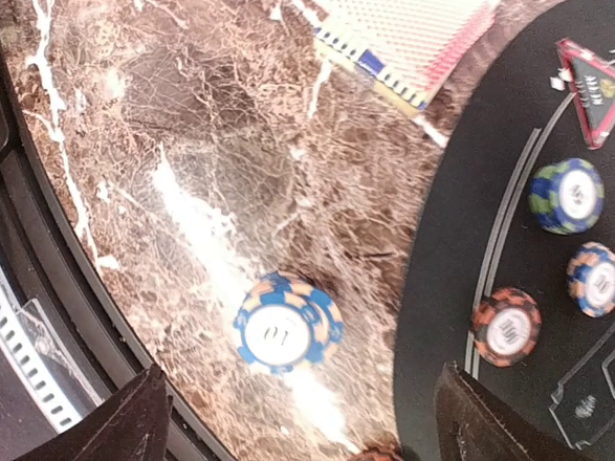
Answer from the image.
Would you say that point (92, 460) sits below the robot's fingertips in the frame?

Yes.

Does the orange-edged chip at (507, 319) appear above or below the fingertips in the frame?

Above.

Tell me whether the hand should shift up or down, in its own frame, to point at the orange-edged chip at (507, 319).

Down.

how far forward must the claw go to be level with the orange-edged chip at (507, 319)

6.0 cm.

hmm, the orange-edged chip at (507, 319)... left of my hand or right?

Right.

